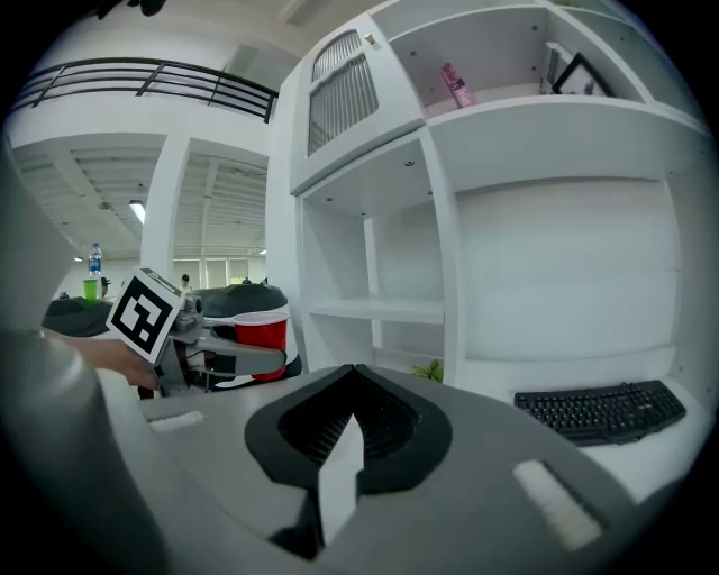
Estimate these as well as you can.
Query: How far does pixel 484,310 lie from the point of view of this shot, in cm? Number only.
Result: 38
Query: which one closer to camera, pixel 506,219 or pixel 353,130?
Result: pixel 353,130
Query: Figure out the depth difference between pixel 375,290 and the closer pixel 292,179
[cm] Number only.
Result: 27
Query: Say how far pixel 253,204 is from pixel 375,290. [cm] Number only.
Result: 295
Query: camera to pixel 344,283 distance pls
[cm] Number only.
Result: 42
